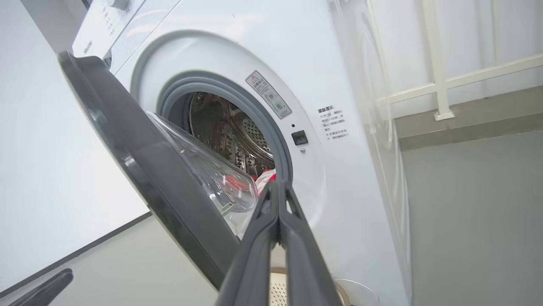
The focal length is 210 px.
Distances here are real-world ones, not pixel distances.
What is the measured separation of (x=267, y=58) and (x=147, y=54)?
0.24 m

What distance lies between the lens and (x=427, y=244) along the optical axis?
573 mm

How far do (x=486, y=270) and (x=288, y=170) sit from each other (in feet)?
1.73

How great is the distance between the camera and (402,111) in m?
1.12

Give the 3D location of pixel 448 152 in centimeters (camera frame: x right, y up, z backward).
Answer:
(74.9, 7.6, -86.4)

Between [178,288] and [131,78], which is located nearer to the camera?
[131,78]

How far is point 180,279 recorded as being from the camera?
89.4cm

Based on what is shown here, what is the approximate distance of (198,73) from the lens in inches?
13.78

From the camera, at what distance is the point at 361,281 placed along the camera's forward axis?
0.43 m

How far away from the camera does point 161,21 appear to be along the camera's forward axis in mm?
302

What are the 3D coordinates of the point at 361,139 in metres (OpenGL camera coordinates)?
(0.117, 0.040, -0.270)

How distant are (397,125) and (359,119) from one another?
1.01 metres

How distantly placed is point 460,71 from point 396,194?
89.4 cm

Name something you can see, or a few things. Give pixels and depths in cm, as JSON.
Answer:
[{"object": "door", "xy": [140, 170], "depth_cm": 14.8}]

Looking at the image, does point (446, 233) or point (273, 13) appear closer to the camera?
point (273, 13)

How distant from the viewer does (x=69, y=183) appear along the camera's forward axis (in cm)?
165.4

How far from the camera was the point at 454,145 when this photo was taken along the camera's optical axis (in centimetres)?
88.2

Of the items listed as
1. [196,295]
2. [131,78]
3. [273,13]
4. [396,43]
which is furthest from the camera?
[396,43]
